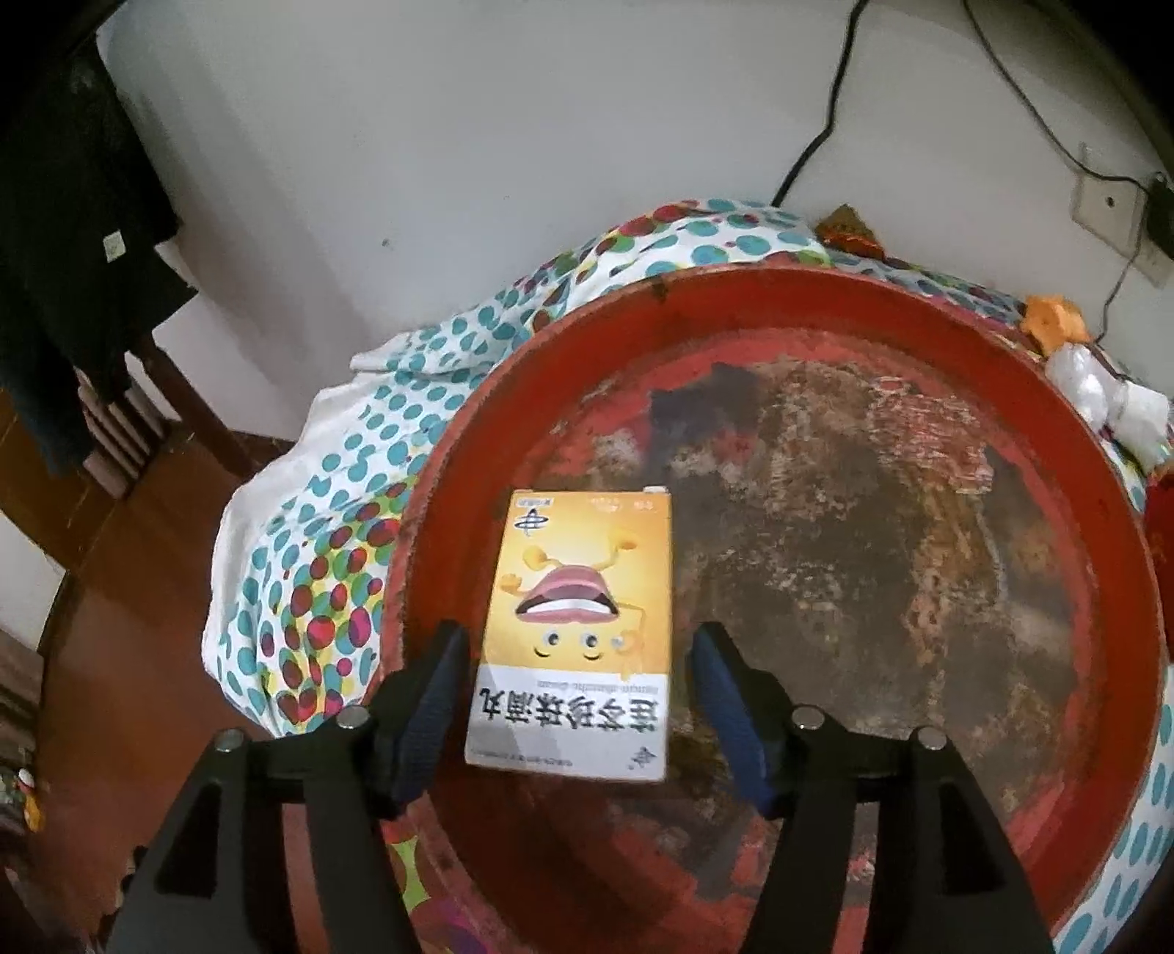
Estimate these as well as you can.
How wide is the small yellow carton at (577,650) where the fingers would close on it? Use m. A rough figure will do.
0.05 m
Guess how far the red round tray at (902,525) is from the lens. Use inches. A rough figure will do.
6 in
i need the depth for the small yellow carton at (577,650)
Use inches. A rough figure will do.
4 in
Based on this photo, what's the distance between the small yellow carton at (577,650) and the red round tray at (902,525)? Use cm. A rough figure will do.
14 cm
